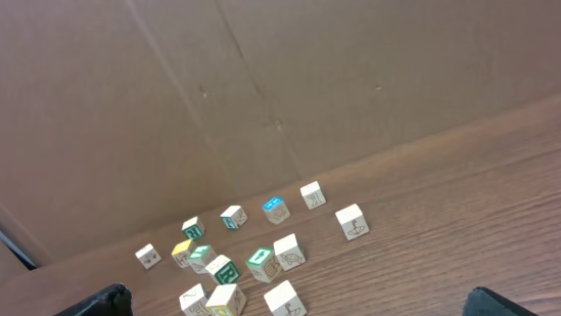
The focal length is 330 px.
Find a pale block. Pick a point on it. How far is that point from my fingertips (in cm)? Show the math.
Where the fingertips would meet: pixel (306, 304), depth: about 9.5 cm
Pale block: pixel (287, 310), depth: about 33.2 cm
Ahead = object depth - fingertip depth = 33.2 - 9.5 = 23.7 cm
Right of the fingertips: about -1.9 cm
Down from the fingertips: about 9.3 cm
Distance = sqrt(ahead^2 + right^2 + down^2) = sqrt(23.7^2 + (-1.9)^2 + 9.3^2) = 25.5 cm
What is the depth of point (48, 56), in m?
0.612
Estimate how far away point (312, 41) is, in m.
0.535
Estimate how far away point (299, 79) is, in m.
0.566
